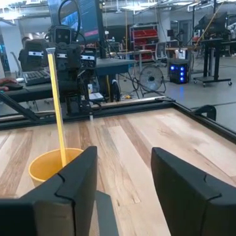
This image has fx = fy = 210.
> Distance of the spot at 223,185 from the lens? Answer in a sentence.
It's roughly 0.07 metres from the lens.
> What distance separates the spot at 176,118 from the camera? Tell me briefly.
Somewhere near 0.70 metres.
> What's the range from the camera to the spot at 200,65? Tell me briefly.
Roughly 5.32 metres.
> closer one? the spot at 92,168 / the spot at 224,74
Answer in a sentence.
The spot at 92,168 is closer to the camera.
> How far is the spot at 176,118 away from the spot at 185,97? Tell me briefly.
Straight line: 3.47 metres.
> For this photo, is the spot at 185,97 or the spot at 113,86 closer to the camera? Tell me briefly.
The spot at 113,86, it seems.
